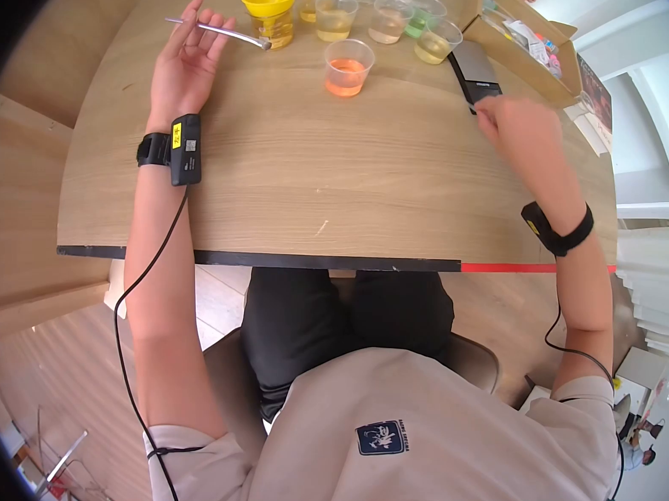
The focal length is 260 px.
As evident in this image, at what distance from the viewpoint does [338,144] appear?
28.8cm

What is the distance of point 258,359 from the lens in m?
0.468

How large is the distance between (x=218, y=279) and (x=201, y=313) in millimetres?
222

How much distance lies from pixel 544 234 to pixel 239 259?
1.200 feet

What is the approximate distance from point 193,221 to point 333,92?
0.227 m

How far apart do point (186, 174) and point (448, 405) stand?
39.0cm

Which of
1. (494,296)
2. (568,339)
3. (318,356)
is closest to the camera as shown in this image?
(568,339)

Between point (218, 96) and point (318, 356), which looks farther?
point (318, 356)

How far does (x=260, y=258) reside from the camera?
288 millimetres

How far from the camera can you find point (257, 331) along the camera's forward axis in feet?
1.518

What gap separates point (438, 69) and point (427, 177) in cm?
17.9

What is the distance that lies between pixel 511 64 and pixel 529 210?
28.0 centimetres

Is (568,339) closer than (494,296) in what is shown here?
Yes

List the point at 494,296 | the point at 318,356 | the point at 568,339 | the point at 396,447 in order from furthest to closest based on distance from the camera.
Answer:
1. the point at 494,296
2. the point at 318,356
3. the point at 568,339
4. the point at 396,447

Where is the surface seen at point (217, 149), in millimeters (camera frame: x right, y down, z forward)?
(-142, -120, 277)

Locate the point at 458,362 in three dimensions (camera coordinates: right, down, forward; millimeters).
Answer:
(261, 243, 484)

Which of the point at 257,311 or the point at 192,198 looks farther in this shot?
the point at 257,311

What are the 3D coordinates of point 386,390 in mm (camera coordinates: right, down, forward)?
(66, 188, 313)

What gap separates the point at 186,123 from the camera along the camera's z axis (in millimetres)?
200

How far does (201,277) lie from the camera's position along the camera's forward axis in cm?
103.6

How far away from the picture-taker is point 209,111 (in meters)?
0.272

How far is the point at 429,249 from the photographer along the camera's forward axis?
305mm

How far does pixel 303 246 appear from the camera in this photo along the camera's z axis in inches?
11.50
